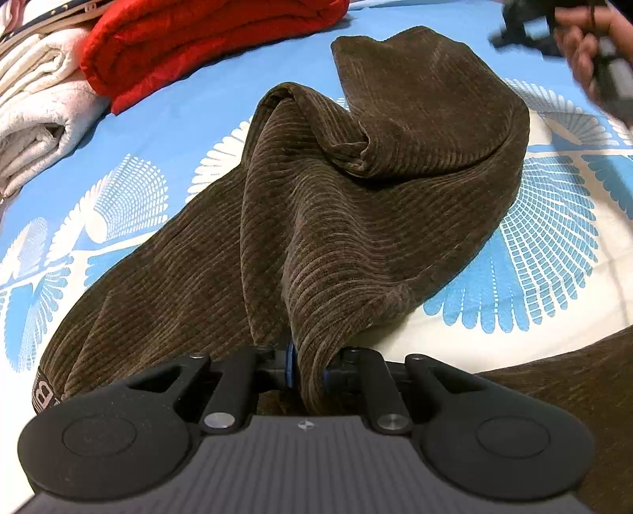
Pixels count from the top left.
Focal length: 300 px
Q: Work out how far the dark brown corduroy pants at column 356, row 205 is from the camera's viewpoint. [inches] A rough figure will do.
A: Approx. 7 in
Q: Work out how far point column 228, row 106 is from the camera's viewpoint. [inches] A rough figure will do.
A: Approx. 14 in
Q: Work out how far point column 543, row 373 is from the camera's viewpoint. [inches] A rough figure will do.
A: Approx. 5 in
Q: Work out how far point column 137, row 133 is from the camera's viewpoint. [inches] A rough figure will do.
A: Approx. 16 in
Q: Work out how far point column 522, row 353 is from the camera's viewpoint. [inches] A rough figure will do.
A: Approx. 6 in
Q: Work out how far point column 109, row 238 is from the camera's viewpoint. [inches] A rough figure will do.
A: Approx. 12 in
